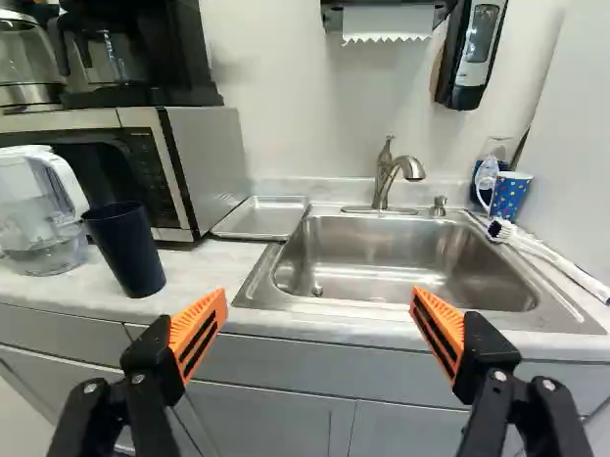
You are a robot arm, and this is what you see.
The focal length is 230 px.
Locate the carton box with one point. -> Carton box not found.
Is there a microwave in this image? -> Yep.
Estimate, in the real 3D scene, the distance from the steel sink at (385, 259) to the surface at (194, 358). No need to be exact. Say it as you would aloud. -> Twenty-six inches.
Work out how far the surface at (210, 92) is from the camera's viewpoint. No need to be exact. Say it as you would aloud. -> Twenty-four inches.
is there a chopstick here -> Nope.
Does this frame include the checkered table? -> Nope.
